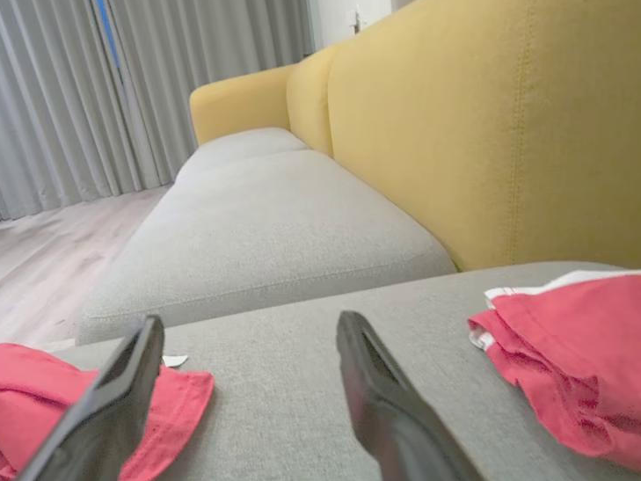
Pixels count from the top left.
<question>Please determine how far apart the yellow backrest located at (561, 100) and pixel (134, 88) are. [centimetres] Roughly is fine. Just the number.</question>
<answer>342</answer>
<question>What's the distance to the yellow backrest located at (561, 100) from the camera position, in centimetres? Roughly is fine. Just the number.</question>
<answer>52</answer>
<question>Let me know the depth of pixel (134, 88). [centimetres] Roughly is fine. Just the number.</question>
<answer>331</answer>
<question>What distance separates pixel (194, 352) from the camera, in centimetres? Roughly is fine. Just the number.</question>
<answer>35</answer>
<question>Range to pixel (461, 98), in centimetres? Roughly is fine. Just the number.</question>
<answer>61</answer>
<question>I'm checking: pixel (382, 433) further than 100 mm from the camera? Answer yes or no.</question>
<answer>No</answer>
